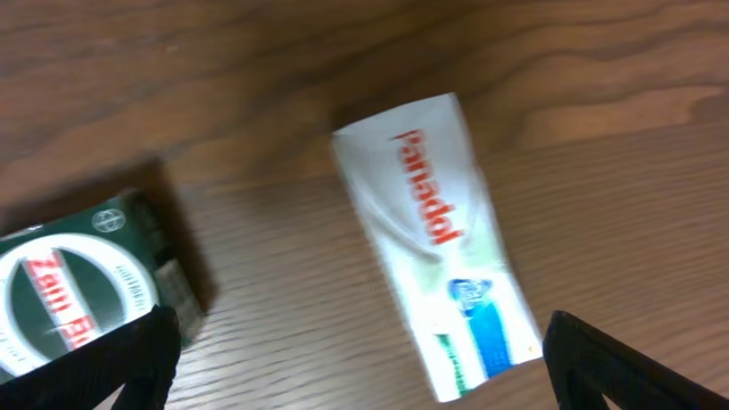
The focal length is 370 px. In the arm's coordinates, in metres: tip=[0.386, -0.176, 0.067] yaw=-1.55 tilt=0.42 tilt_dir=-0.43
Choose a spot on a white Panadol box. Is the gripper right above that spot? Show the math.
White Panadol box: pixel (439, 238)
Where the gripper would land: (329, 269)
Gap right in the image ~ 0.038 m
Gap up in the image ~ 0.018 m
Image right, in the arm's axes = (cos(yaw), sin(yaw)) = (cos(-1.55), sin(-1.55)) = (0.021, -1.000)
Image up, in the arm's axes = (-sin(yaw), cos(yaw)) = (1.000, 0.021)
Move = gap right * image right + gap up * image up = 0.038 * (0.021, -1.000) + 0.018 * (1.000, 0.021) = (0.019, -0.038) m
New position = tip + move = (0.386, -0.176) + (0.019, -0.038) = (0.405, -0.214) m
Distance to move = sqrt(0.019**2 + (-0.038)**2) = 0.042 m
Lined up (within 0.02 m)? 0.042 >= 0.02, so no
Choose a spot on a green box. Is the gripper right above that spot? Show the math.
Green box: pixel (68, 289)
Where the gripper would land: (329, 269)
Gap right in the image ~ -0.096 m
Gap up in the image ~ 0.001 m
Image right, in the arm's axes = (cos(yaw), sin(yaw)) = (cos(-1.55), sin(-1.55)) = (0.021, -1.000)
Image up, in the arm's axes = (-sin(yaw), cos(yaw)) = (1.000, 0.021)
Move = gap right * image right + gap up * image up = -0.096 * (0.021, -1.000) + 0.001 * (1.000, 0.021) = (-0.001, 0.096) m
New position = tip + move = (0.386, -0.176) + (-0.001, 0.096) = (0.385, -0.080) m
Distance to move = sqrt((-0.001)**2 + 0.096**2) = 0.096 m
Lined up (within 0.02 m)? 0.096 >= 0.02, so no
